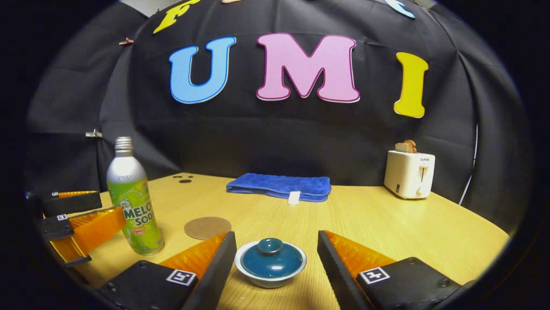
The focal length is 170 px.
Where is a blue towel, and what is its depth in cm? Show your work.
Position in the image: (273, 185)
Endpoints: (227, 184), (330, 190)
Apparent size = sqrt((330 - 227)^2 + (190 - 184)^2) = 103 px
Actual size: about 37.5 cm
Depth = focal length * actual size / apparent size = 170 * 37.5 / 103 = 61.9 cm
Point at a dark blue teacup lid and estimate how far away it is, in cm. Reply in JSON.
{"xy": [271, 259], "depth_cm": 15.5}
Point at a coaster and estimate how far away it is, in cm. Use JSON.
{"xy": [202, 228], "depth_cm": 30.5}
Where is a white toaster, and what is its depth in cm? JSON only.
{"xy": [409, 175], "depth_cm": 42.9}
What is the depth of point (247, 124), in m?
0.699
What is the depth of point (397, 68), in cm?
46.6
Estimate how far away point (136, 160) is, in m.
0.185
